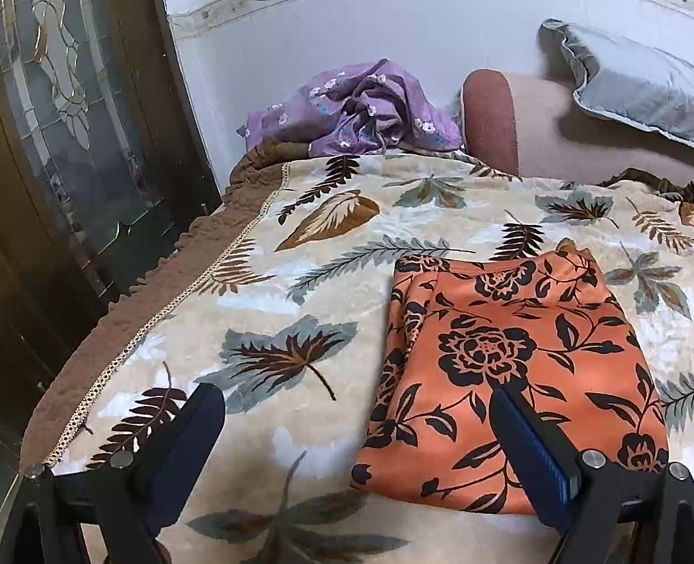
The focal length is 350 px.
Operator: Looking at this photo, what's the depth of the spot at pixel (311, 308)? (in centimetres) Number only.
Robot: 40
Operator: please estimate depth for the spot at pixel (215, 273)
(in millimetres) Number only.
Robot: 500
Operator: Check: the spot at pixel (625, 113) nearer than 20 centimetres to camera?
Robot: no
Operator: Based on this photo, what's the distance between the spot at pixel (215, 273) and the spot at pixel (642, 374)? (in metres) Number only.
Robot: 0.54
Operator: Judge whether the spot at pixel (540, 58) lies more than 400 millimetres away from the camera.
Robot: yes
